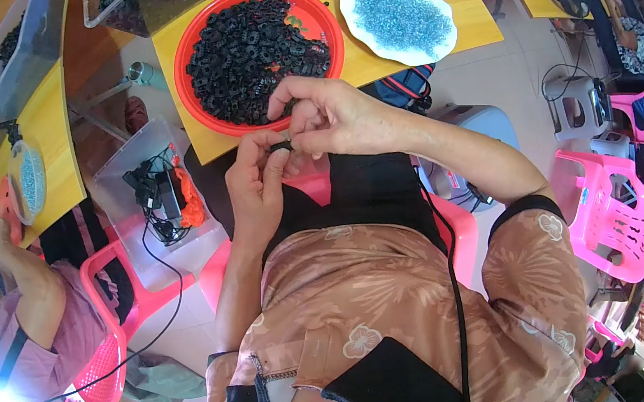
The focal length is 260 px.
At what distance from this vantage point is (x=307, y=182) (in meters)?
0.572

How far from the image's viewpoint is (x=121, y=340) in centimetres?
41.1

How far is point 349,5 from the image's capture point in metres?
0.292

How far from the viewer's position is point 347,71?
13.48 inches

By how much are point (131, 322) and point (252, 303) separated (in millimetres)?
644

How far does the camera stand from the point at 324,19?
29.6 centimetres

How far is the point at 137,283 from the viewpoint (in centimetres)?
60.8

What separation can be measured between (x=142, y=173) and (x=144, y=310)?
0.457 metres

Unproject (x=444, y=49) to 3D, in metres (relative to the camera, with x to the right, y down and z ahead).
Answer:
(0.189, -0.230, 0.307)

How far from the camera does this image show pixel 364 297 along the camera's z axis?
24.0 centimetres

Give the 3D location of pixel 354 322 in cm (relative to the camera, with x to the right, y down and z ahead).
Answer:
(3.2, 11.6, 22.4)

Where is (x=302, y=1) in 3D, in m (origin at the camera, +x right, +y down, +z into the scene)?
(-0.025, -0.295, 0.292)

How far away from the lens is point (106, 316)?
41.2cm

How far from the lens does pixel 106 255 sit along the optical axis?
0.481m

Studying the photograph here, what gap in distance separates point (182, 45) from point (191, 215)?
417 millimetres

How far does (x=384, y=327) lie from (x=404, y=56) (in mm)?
345
